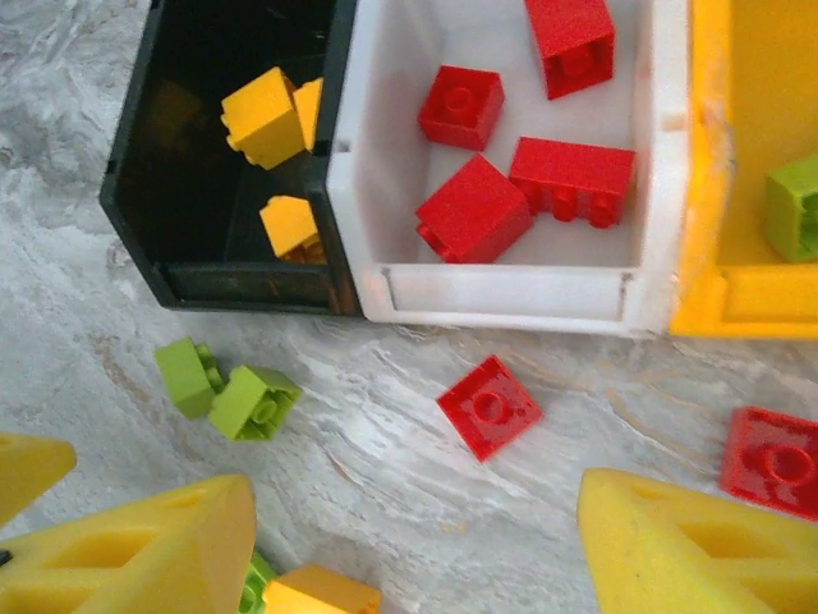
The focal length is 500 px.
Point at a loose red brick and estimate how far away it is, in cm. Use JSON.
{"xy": [488, 407], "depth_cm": 20.6}
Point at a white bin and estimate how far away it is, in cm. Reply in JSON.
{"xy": [499, 292], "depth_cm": 19.5}
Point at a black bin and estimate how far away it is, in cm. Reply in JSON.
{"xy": [128, 192], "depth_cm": 23.3}
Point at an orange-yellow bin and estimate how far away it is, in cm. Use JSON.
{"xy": [716, 307], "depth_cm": 16.6}
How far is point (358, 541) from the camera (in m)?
0.232
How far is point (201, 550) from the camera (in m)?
0.073
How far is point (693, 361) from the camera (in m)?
0.202
